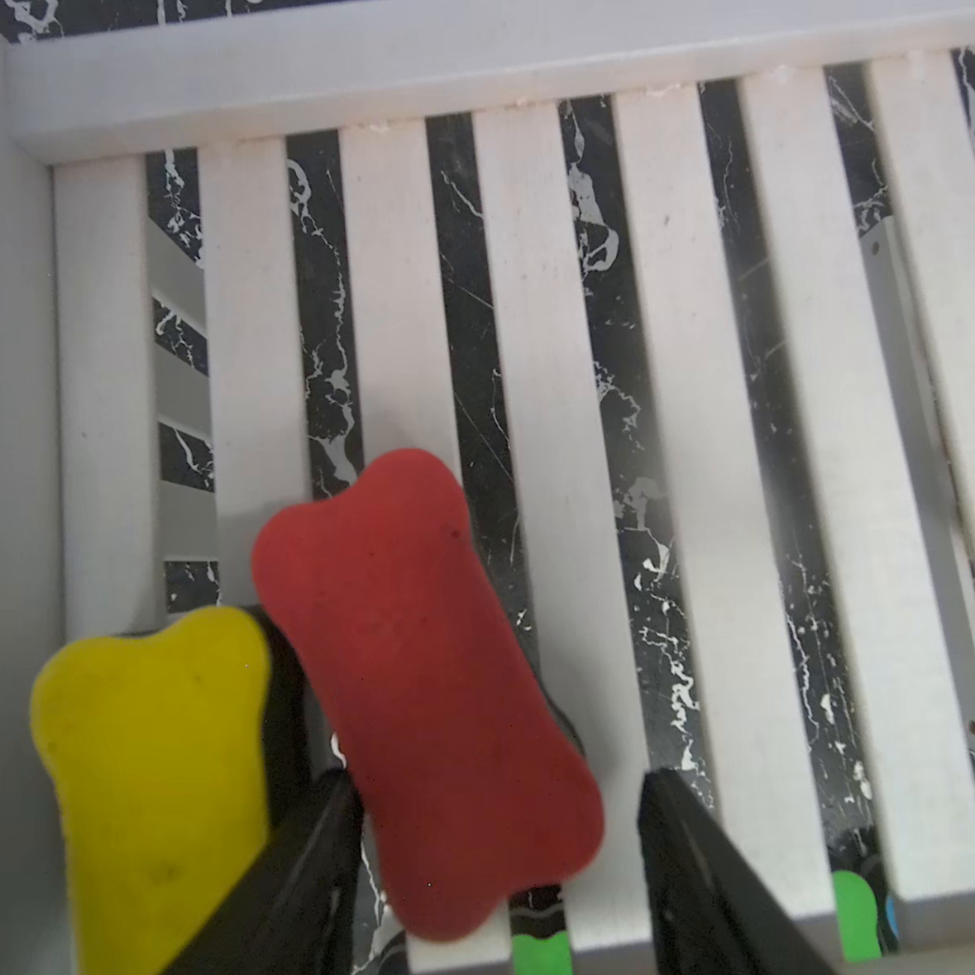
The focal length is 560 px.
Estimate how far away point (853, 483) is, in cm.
11.2
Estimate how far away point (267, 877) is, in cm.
7.0
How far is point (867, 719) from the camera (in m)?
0.107
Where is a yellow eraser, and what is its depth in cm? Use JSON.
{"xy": [145, 708], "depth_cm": 8.9}
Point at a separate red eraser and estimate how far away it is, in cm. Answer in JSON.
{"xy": [476, 783], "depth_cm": 8.8}
